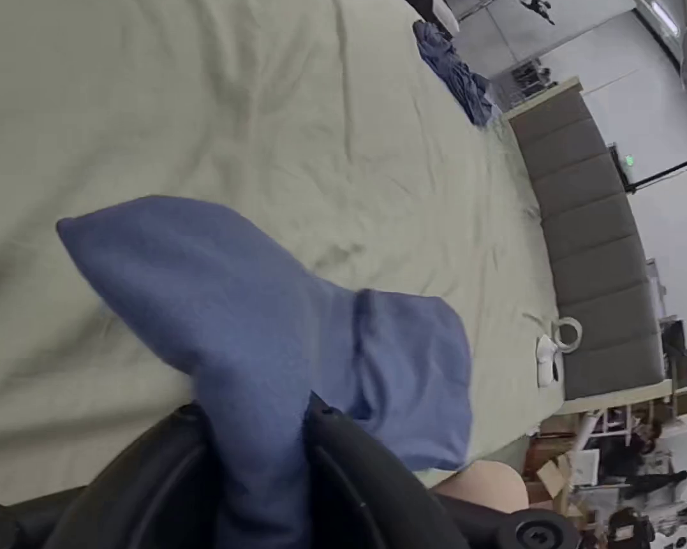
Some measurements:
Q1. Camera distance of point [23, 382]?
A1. Around 130 millimetres

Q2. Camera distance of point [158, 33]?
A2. Around 226 millimetres

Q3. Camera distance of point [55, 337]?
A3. Around 147 millimetres

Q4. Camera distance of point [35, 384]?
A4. Around 134 millimetres

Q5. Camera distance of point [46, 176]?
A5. Around 153 millimetres

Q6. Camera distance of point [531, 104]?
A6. Around 1326 millimetres

